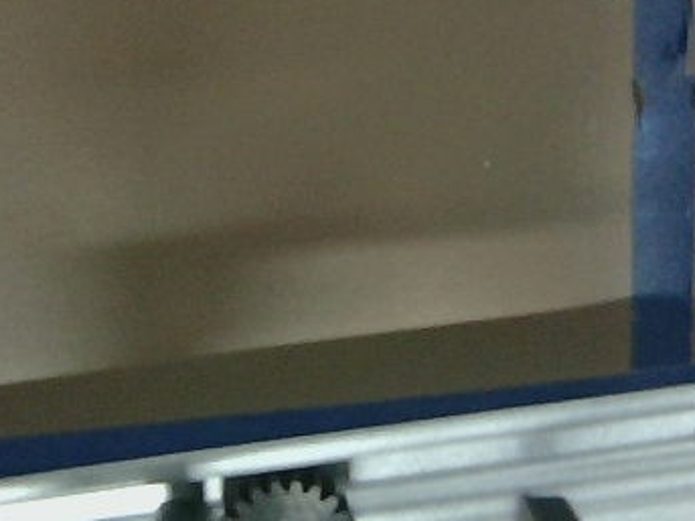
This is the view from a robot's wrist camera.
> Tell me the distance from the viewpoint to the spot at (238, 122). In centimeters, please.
That's 14.0 cm.
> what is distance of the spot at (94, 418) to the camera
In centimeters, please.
The depth is 15.0 cm.
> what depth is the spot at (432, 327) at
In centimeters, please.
Maybe 15.3 cm.
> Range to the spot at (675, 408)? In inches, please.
The spot at (675, 408) sits about 5.7 in away.
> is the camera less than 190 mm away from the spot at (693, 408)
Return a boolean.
True
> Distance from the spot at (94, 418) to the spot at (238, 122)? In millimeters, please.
53 mm or so.
